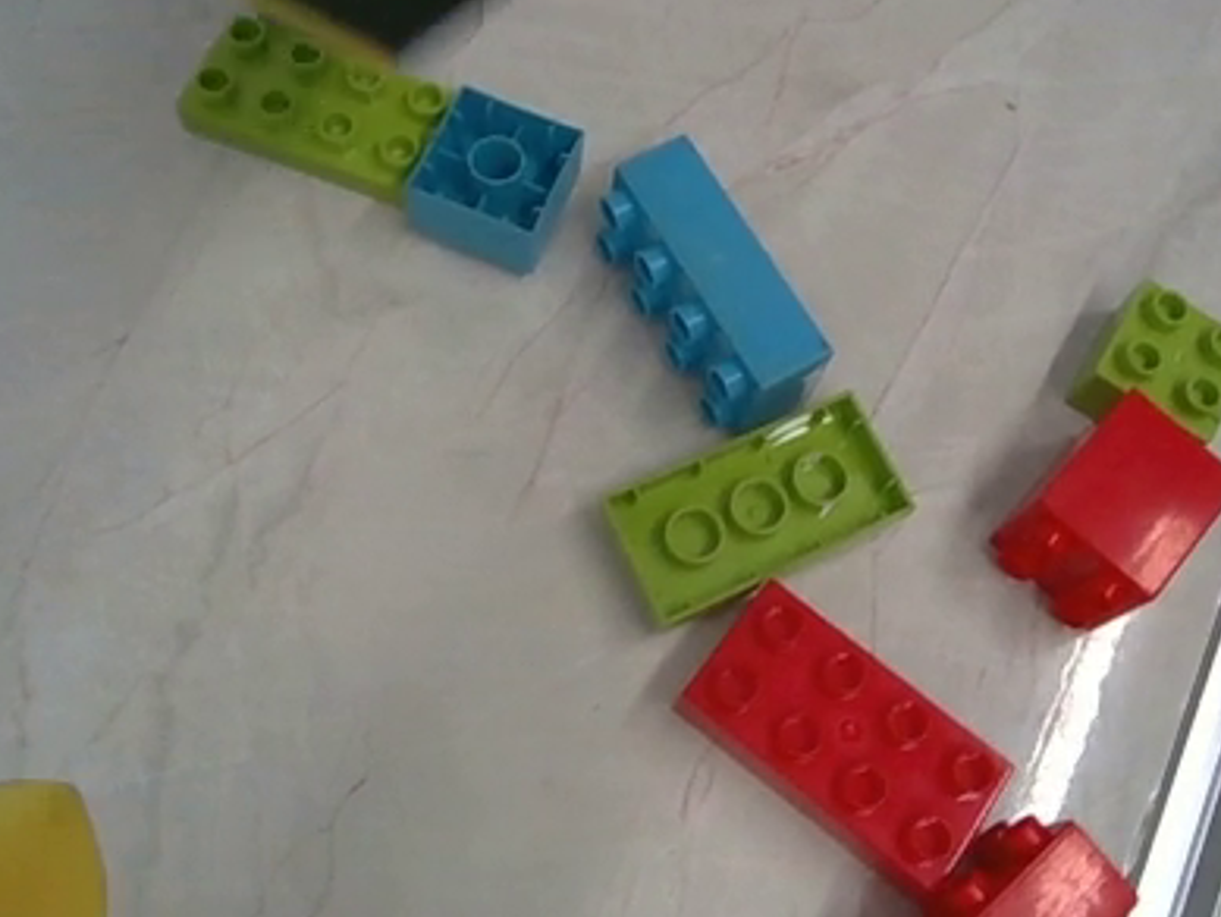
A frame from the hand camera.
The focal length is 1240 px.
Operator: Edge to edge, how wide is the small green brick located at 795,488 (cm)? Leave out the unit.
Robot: 3.1
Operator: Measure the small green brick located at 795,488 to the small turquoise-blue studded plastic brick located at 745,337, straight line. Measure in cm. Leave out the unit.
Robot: 3.7
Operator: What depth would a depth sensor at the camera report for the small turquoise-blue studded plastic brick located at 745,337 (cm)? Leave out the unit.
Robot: 26.7
